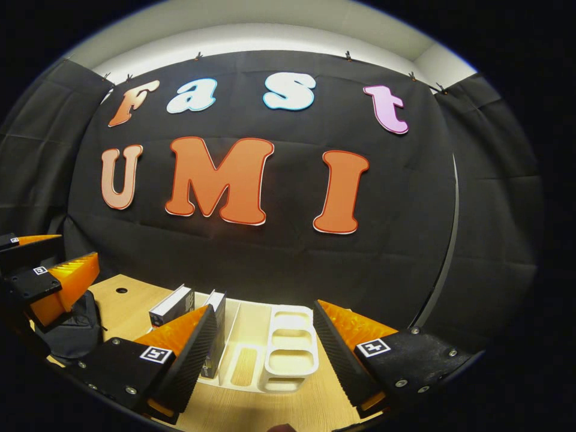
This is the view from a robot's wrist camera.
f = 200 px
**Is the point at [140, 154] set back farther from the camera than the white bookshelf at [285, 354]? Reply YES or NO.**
YES

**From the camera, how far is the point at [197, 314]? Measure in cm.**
about 12 cm

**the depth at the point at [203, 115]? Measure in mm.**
about 575 mm

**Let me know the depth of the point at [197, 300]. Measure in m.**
about 0.42 m

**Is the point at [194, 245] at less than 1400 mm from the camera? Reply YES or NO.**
YES

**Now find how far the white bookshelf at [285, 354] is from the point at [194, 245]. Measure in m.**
about 0.52 m

